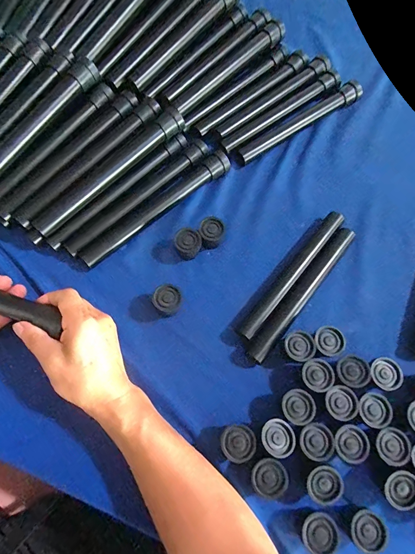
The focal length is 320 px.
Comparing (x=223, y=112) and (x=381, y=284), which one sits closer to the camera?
(x=381, y=284)

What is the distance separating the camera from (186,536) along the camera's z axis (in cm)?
27.5

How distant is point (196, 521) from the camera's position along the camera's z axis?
27.5cm

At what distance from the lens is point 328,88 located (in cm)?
52.0

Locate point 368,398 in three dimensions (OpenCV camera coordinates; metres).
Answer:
(0.176, 0.133, 0.345)

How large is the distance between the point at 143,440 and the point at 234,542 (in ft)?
0.364

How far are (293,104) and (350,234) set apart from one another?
0.792ft

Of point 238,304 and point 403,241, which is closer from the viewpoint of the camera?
point 238,304

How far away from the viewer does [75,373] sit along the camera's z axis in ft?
0.981

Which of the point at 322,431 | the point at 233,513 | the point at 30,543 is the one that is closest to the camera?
the point at 233,513

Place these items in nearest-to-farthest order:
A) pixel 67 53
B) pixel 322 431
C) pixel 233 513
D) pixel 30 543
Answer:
pixel 233 513 < pixel 322 431 < pixel 30 543 < pixel 67 53

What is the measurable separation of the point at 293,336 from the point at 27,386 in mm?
321

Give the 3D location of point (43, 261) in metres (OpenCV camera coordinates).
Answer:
(-0.216, -0.021, 0.416)

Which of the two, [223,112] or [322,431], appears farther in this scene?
[223,112]

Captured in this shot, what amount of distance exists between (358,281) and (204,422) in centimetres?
27.3

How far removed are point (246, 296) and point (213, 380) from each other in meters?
0.114

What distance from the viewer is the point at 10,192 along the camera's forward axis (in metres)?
0.409

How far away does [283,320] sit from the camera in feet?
1.270

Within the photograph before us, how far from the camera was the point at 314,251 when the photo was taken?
1.375 ft

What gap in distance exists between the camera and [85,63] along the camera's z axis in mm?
439

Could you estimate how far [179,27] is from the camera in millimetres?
489

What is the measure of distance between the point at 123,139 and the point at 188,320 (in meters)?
0.264

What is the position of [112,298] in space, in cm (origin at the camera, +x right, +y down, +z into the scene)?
(-12.0, 2.8, 40.2)
